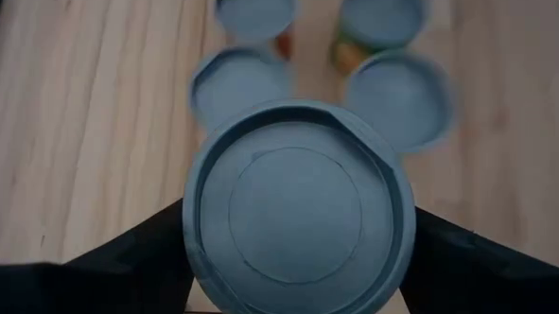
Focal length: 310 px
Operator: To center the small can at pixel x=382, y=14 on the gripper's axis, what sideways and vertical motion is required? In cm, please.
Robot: right by 7.4 cm, up by 7.9 cm
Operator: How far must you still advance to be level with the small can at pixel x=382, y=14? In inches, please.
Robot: 6.1 in
